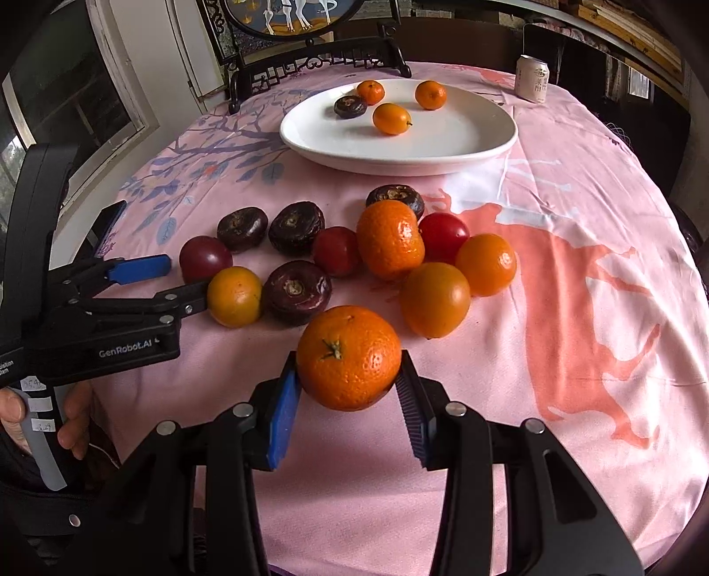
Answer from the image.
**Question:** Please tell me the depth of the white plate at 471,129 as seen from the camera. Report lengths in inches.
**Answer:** 9.9

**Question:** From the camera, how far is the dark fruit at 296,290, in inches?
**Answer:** 5.9

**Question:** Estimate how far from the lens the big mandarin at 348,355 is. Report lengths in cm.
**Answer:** 9.6

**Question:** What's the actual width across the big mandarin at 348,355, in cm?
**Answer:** 4.0

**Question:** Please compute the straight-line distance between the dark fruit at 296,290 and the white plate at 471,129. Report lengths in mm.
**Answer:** 269

